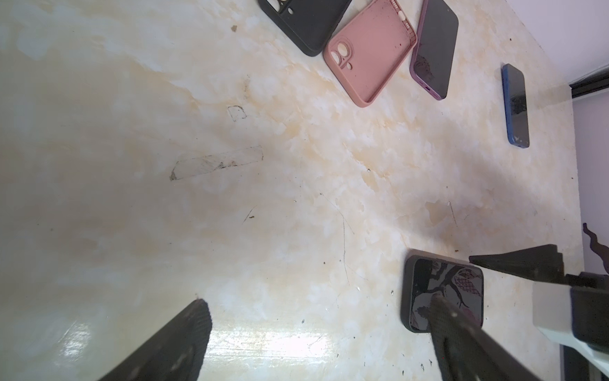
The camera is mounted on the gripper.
1. In this image, is the surface at <240, 143> over 13 in away from the camera? Answer in JSON.
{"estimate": false}
2. distance from camera to the surface at <318, 120> (inches)? Answer in JSON.
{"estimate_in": 8.9}
3. Answer this for the image: the surface at <225, 29> closer to the camera than the surface at <127, 119>? Answer in JSON.
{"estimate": false}
